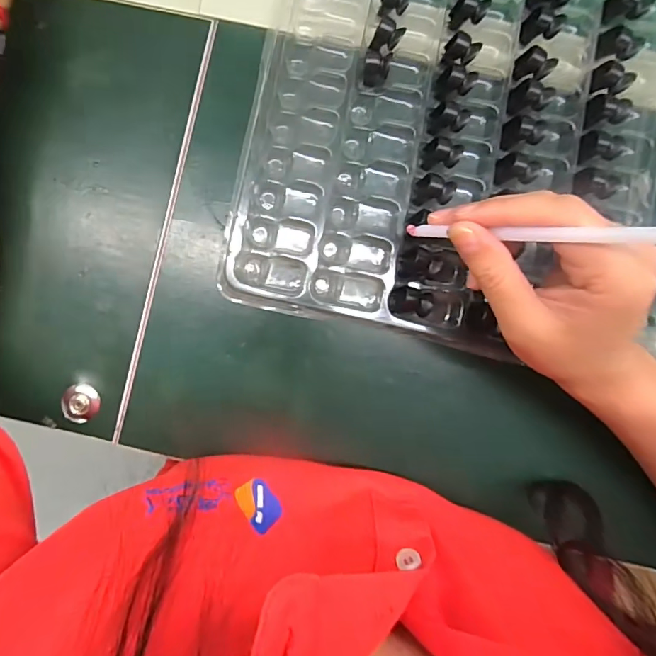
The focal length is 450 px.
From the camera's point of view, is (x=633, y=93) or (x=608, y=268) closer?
(x=608, y=268)

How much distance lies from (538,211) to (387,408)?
0.530 feet

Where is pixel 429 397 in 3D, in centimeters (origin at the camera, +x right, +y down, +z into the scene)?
(6.5, 4.3, 32.9)

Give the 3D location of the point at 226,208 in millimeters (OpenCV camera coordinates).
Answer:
(-70, -82, 294)

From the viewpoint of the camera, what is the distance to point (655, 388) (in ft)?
0.87

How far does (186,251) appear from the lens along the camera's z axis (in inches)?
11.63

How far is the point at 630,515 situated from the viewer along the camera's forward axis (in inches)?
13.27

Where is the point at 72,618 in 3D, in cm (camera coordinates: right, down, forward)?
(-8.9, 9.8, 16.2)

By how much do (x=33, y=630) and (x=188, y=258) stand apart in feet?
0.67

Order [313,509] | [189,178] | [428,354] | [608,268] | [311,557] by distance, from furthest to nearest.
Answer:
1. [428,354]
2. [189,178]
3. [313,509]
4. [311,557]
5. [608,268]

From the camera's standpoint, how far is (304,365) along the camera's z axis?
307 mm

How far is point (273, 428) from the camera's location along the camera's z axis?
0.30 meters

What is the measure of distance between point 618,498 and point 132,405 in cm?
31.7

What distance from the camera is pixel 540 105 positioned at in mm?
295

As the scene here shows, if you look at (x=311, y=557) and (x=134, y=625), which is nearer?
(x=134, y=625)

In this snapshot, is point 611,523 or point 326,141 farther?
point 611,523

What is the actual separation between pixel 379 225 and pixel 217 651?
22.8 cm

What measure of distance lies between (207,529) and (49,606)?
2.65 inches

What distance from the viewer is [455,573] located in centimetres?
24.7

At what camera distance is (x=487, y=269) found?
22.4 centimetres

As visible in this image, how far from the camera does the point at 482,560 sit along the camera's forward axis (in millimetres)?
256

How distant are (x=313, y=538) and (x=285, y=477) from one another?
40mm

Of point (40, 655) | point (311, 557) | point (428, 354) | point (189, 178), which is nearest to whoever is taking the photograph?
point (40, 655)
